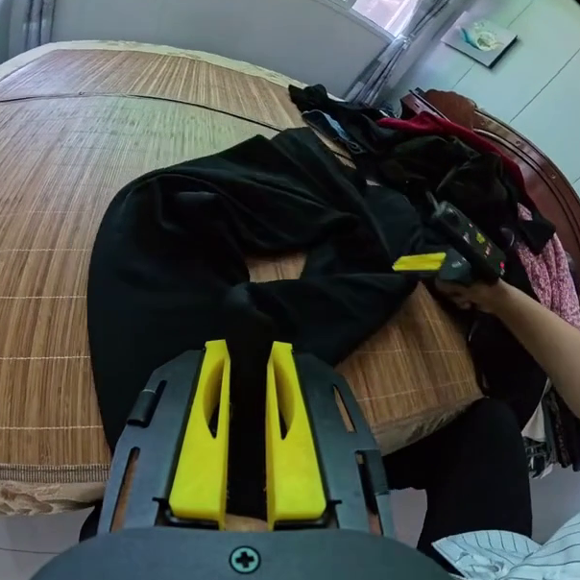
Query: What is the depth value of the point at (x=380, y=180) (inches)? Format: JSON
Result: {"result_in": 37.0}
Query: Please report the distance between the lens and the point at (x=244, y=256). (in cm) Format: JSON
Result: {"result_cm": 41.7}
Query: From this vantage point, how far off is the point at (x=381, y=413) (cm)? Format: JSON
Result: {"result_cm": 39.2}
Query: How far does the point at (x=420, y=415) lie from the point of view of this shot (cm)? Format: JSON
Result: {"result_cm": 43.4}
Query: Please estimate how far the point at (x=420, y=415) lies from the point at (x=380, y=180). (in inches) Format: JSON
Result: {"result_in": 31.5}
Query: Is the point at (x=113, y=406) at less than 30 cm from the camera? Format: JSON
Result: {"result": true}
